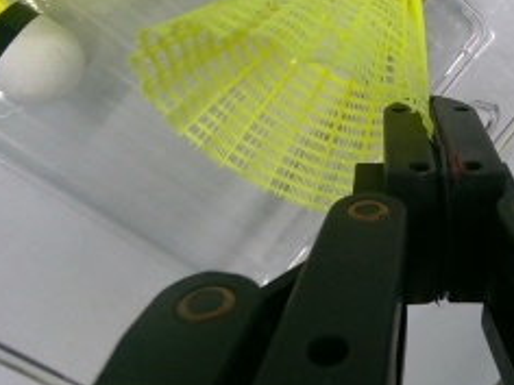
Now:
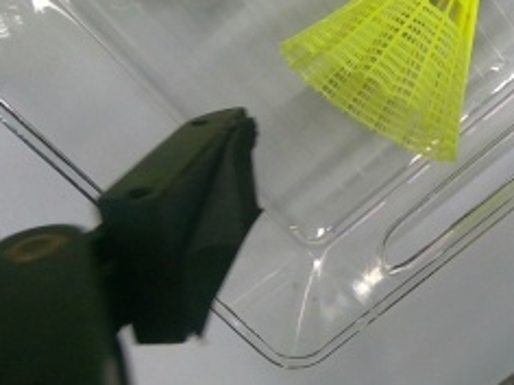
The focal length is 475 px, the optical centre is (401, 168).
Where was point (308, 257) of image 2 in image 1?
hidden
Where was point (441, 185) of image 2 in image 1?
hidden
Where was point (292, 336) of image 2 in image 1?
out of view
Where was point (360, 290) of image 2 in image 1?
hidden
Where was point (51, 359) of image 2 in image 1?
on the gripper
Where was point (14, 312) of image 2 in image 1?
on the gripper
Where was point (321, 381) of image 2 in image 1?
out of view
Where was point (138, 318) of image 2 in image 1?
on the gripper
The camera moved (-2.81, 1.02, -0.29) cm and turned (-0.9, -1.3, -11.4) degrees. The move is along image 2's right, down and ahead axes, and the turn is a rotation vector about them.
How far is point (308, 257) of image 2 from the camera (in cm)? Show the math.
Same point in image 1: hidden, so can't triangulate
Estimated depth ≈ 20.4 cm
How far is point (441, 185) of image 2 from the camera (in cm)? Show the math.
Same point in image 1: hidden, so can't triangulate
Estimated depth ≈ 20.2 cm
